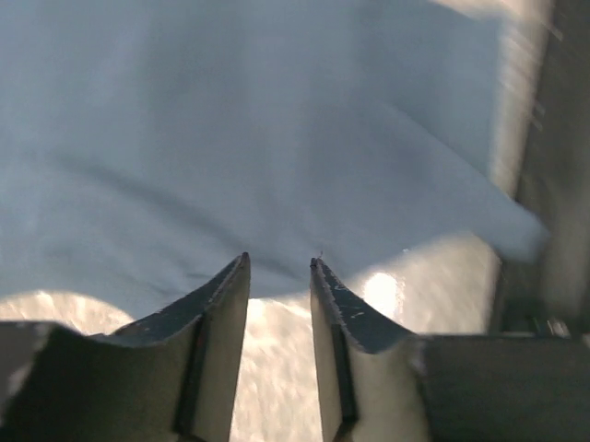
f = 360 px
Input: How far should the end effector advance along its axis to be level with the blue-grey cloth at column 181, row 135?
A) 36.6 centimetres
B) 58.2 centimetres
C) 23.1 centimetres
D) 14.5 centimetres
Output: D
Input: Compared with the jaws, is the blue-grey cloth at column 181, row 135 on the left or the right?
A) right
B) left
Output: B
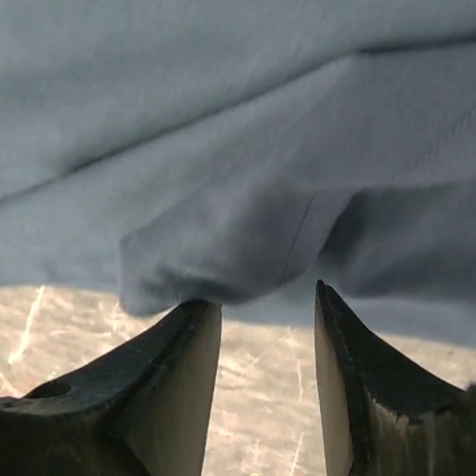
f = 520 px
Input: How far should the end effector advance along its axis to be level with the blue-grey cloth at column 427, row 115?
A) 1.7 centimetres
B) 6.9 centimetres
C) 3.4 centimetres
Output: A
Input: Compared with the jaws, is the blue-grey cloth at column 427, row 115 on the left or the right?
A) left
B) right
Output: B
